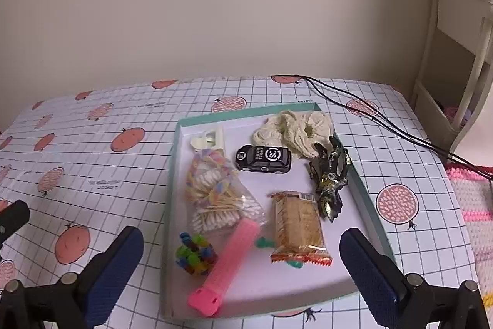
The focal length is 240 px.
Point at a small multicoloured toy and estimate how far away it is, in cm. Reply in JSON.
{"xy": [195, 255], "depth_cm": 20.5}
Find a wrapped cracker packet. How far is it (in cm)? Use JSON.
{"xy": [298, 225], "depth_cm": 21.1}
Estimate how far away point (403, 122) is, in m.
0.365
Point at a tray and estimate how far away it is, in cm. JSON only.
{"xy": [172, 195], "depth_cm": 29.7}
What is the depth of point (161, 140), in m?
0.392
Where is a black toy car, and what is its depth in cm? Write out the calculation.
Pixel: (264, 159)
Opposite edges: (234, 157), (292, 161)
Span in pixels = √((292 - 234)² + (161 - 157)²) = 58 px
Physical span ≈ 7.5 cm
Depth = focal length · physical span / span in pixels = 240 · 7.5 / 58 = 31.0 cm
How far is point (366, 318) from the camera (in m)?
0.172
